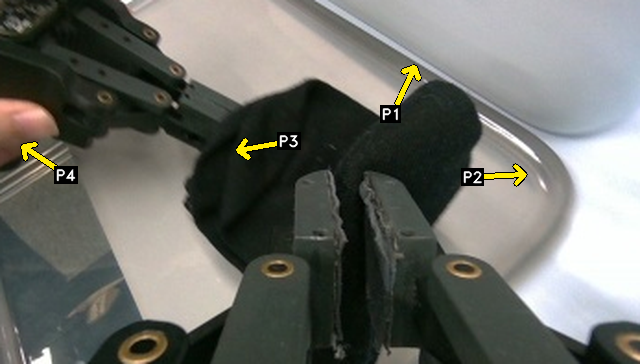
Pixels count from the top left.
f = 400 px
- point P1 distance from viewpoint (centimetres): 21.2
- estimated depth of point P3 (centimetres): 15.5
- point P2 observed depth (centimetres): 16.9
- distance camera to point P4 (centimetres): 15.2
